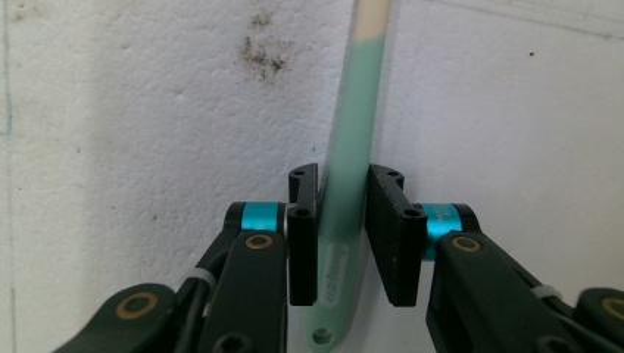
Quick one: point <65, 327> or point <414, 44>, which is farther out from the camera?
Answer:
point <65, 327>
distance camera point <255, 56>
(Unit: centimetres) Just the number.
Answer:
9.9
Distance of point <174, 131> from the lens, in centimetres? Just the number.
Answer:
10.4
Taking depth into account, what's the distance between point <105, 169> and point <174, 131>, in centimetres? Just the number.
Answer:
2.8
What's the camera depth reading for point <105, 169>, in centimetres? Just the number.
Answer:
10.7
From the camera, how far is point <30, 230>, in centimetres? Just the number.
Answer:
11.2
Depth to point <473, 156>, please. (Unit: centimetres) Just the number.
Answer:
10.7
